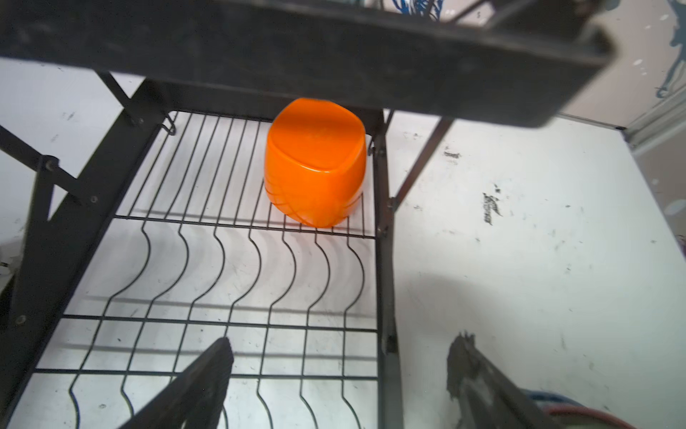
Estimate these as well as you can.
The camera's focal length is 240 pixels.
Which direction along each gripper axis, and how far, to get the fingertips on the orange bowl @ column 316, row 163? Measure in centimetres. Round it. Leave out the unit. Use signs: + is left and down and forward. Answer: 2, -3, 14
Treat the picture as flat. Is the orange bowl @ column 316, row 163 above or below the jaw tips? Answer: above
